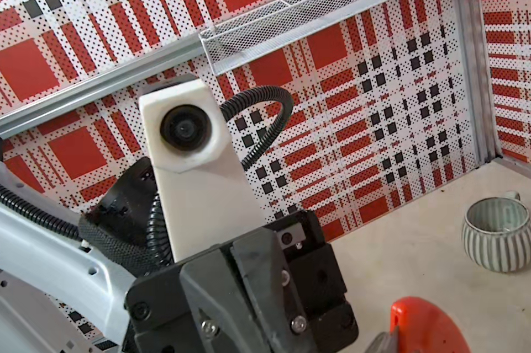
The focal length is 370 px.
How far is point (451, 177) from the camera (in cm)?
87.5
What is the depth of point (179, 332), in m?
0.17
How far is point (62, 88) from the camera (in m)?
0.60
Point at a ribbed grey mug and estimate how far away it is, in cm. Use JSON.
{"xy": [488, 235], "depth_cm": 52.1}
